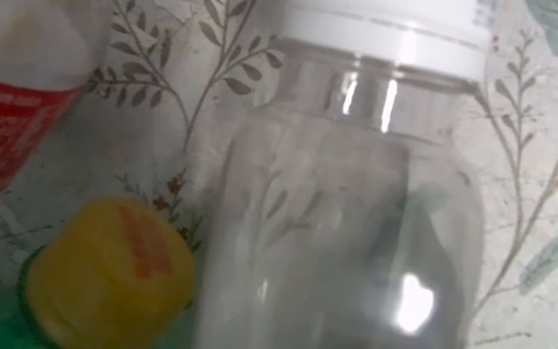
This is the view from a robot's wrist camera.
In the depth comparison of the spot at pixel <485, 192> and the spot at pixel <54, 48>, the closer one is the spot at pixel <54, 48>.
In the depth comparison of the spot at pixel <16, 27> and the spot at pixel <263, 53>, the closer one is the spot at pixel <16, 27>.
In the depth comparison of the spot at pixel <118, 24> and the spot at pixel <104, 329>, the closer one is the spot at pixel <104, 329>.
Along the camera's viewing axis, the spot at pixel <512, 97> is 116 mm out.
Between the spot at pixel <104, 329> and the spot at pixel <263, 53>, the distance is 69 mm.
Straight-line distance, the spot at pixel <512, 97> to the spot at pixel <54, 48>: 104 mm.
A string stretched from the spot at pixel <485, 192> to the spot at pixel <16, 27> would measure 110 mm.
